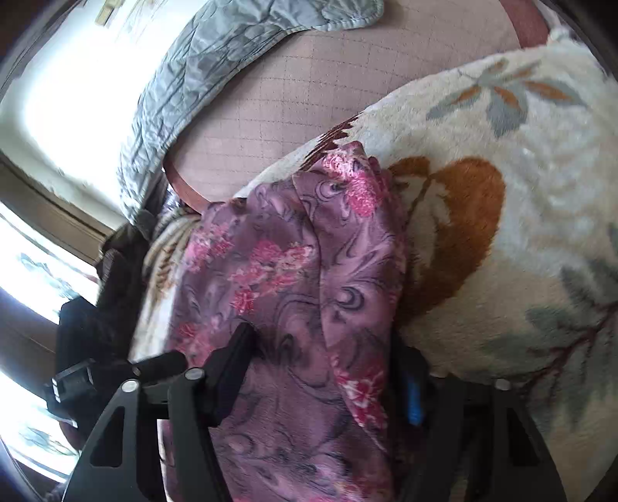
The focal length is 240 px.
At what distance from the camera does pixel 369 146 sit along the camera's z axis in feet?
0.62

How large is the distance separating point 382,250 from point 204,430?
3.81 inches

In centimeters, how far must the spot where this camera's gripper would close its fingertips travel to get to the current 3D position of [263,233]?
7.4

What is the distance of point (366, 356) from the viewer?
8.0 cm

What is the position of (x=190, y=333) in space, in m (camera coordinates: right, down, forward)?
(-0.096, 0.054, 0.163)

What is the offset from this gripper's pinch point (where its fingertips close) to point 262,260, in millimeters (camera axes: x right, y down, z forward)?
(-33, -39, 18)

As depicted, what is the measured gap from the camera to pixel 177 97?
0.713ft

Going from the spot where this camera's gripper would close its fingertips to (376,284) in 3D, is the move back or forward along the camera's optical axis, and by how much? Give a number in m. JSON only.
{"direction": "back", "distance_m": 0.036}

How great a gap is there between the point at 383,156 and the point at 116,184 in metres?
0.52

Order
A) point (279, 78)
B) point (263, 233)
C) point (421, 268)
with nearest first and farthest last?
1. point (421, 268)
2. point (263, 233)
3. point (279, 78)

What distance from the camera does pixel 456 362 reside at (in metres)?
0.08

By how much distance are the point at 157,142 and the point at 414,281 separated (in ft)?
1.29

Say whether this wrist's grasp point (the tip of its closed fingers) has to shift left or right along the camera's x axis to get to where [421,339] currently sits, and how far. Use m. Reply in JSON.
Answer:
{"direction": "right", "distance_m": 0.050}

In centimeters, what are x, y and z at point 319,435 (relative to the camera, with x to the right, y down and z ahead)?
(0.2, 6.8, 7.6)

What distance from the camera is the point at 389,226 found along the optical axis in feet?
0.35

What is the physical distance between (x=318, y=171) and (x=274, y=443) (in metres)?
0.16

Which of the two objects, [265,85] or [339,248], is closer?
[339,248]

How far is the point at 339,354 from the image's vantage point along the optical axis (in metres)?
0.08

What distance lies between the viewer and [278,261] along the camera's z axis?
5.44 inches

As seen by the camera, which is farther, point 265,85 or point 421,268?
point 265,85

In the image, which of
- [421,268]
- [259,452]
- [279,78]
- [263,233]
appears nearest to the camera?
[259,452]

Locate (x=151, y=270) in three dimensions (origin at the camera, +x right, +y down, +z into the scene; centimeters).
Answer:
(-42.1, 1.8, 51.8)

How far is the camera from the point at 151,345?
35.3cm

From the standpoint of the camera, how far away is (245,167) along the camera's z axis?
14.31 inches

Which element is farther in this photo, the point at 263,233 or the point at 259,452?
the point at 263,233

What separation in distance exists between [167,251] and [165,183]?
0.861ft

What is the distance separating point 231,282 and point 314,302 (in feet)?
0.24
